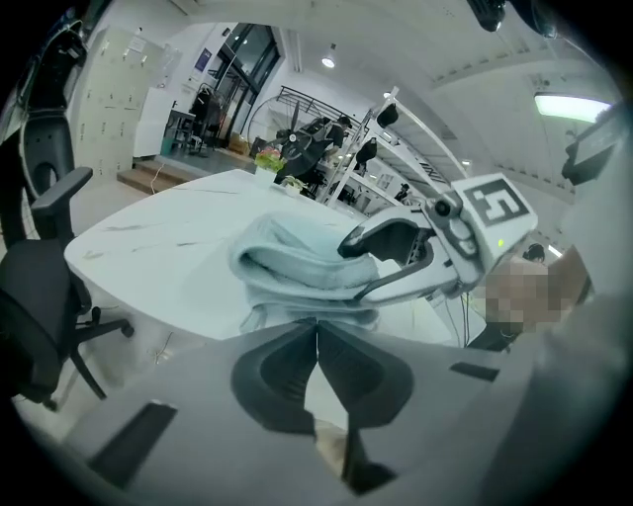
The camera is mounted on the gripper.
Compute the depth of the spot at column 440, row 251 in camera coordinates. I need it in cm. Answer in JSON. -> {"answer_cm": 12.1}
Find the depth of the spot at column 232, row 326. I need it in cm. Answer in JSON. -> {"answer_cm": 11.6}
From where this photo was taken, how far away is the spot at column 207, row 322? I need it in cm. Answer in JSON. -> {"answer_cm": 10.5}
